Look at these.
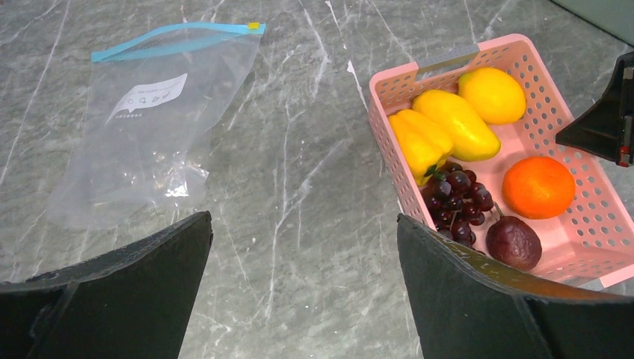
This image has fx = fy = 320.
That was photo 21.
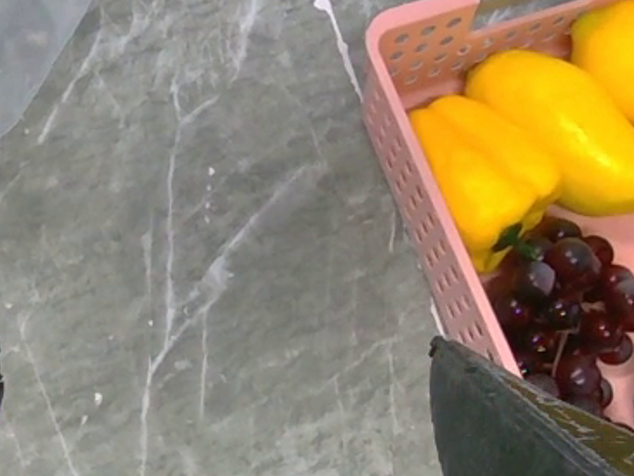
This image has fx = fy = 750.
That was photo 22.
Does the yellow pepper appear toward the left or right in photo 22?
right
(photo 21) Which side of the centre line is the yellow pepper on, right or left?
right
